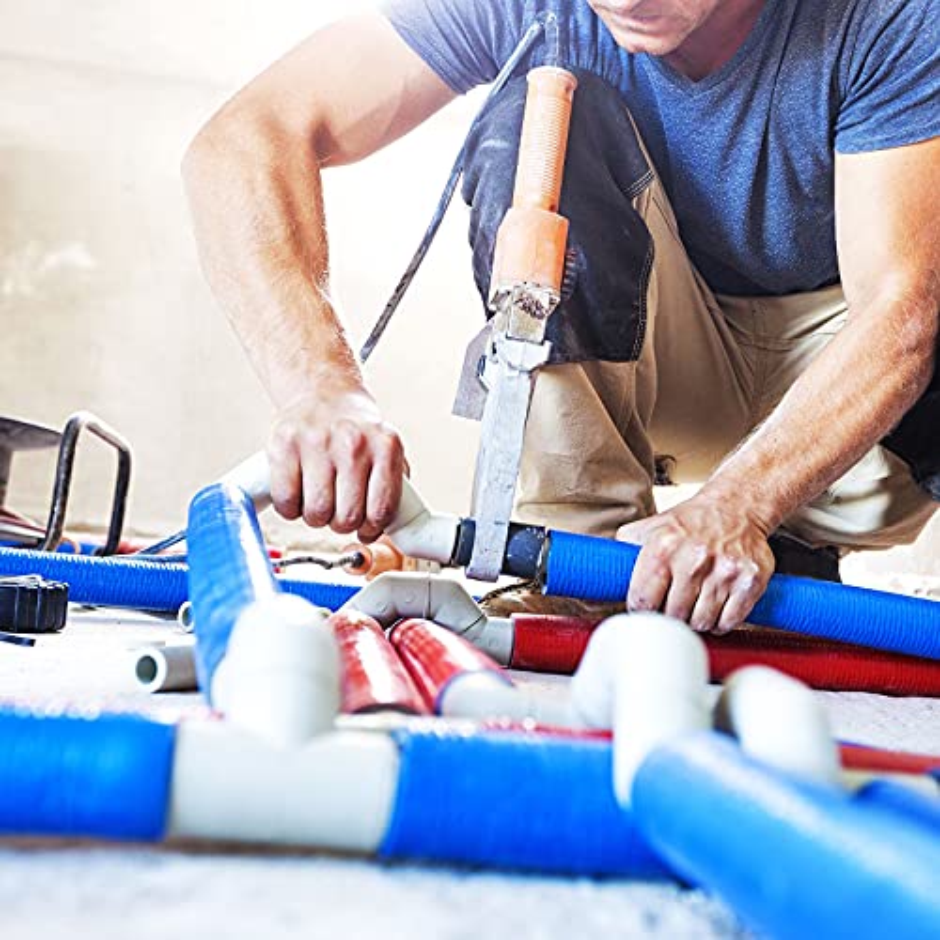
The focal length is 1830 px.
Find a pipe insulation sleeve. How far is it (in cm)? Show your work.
Position in the image: (512, 807)
Endpoints: (399, 784), (636, 830)
Span in the image = √((636 − 399)² + (830 − 784)²) = 241 px
True span ≈ 10.5 cm
Distance = focal length × true span ÷ span in the image = 1830 × 10.5 ÷ 241 = 79.7 cm
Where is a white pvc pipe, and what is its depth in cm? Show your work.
Position in the image: (401, 529)
Endpoints: (230, 470), (455, 540)
Span in the image = √((455 − 230)² + (540 − 470)²) = 236 px
True span ≈ 16.9 cm
Distance = focal length × true span ÷ span in the image = 1830 × 16.9 ÷ 236 = 131.0 cm
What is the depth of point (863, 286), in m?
1.477
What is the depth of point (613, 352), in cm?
167.8
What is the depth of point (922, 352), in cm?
143.9
